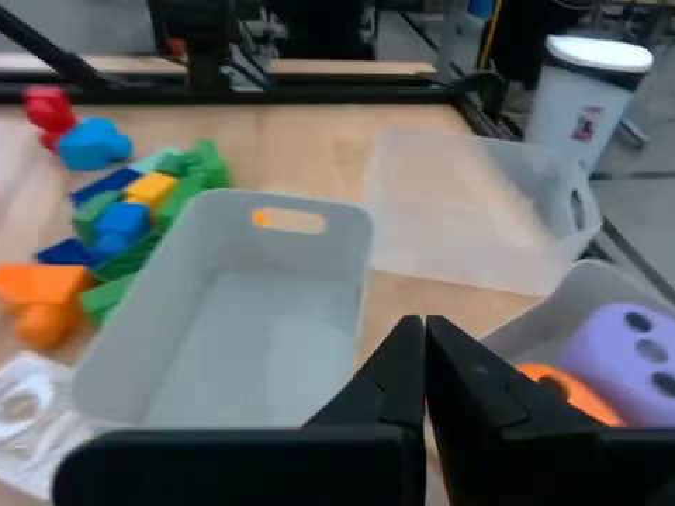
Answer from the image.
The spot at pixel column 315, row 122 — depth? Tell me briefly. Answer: Close to 2.1 feet.
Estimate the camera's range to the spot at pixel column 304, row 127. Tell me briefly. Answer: Close to 2.0 feet.
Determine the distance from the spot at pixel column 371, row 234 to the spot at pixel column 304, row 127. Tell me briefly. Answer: Around 1.1 feet, point to point.
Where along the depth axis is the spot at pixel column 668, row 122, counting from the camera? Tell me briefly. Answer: Looks like 8.9 feet.
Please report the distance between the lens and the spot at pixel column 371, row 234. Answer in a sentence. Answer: The depth is 1.1 feet.
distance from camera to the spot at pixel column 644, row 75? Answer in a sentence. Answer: Its depth is about 5.7 feet.
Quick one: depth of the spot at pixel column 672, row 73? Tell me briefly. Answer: 11.1 feet.
